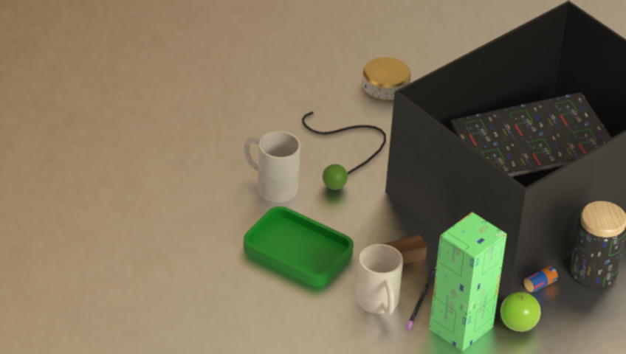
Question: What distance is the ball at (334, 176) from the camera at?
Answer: 3.67 meters

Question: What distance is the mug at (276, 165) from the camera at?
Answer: 3.61 meters

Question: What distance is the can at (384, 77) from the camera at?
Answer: 3.87 meters

